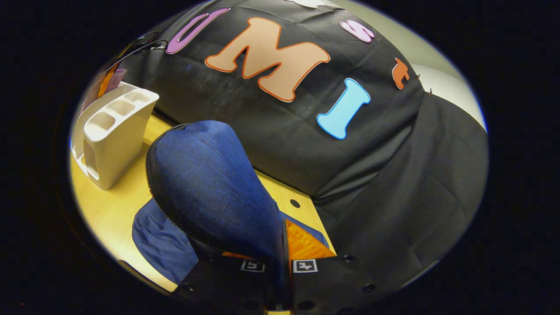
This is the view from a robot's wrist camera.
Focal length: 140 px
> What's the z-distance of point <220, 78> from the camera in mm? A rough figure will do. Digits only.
370
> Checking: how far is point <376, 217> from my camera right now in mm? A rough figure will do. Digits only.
649
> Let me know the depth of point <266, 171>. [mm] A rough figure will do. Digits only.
597
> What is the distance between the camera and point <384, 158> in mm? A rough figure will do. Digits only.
676
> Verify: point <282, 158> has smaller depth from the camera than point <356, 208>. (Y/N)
Y.
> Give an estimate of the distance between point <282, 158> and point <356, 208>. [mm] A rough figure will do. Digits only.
643
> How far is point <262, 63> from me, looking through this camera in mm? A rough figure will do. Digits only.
352
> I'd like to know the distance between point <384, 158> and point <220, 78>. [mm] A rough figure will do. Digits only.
926
